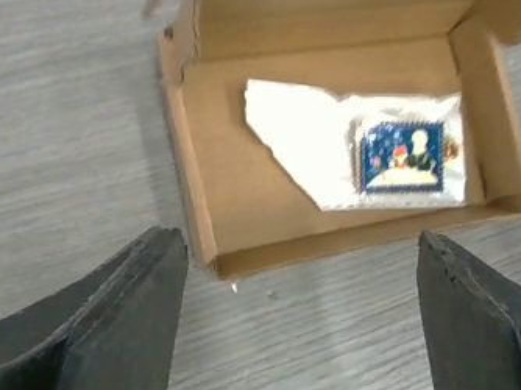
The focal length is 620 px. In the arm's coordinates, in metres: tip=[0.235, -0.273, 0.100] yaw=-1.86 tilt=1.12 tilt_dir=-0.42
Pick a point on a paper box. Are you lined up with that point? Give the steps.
Paper box: pixel (393, 14)
Where the gripper would land if lowered straight down: (248, 269)
Error right in the picture ≈ 0.052 m
Error up in the picture ≈ 0.096 m
Picture right, in the arm's axes = (cos(yaw), sin(yaw)) = (cos(-1.86), sin(-1.86)) = (-0.285, -0.958)
Picture up, in the arm's axes = (-sin(yaw), cos(yaw)) = (0.958, -0.285)
Move = error right × picture right + error up × picture up = 0.052 × (-0.285, -0.958) + 0.096 × (0.958, -0.285) = (0.077, -0.077) m
Target = tip + move = (0.235, -0.273) + (0.077, -0.077) = (0.312, -0.350) m
Length of the move = √(0.077² + (-0.077)²) = 0.109 m
Lined up (within 0.02 m)? 0.109 ≥ 0.02, so no
